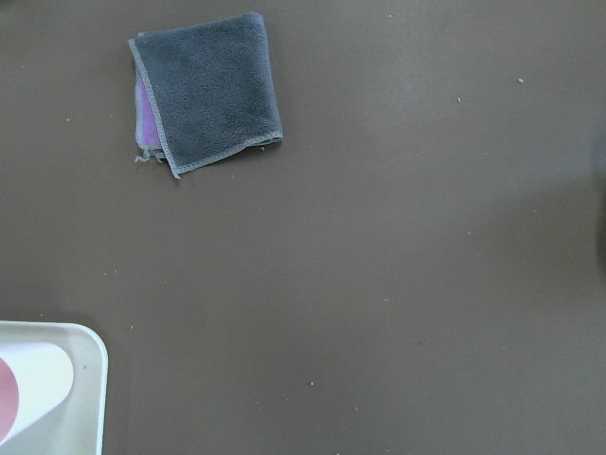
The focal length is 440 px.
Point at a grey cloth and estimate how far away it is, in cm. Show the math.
Position in the image: (204, 73)
Endpoints: (194, 26), (228, 155)
Size in the image = √((228 − 194)² + (155 − 26)²) = 133 px
True size ≈ 12.4 cm
Depth = focal length × true size / size in the image = 440 × 12.4 / 133 = 41.0 cm
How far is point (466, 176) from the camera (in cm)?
38.3
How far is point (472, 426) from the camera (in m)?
0.359
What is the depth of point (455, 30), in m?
0.399
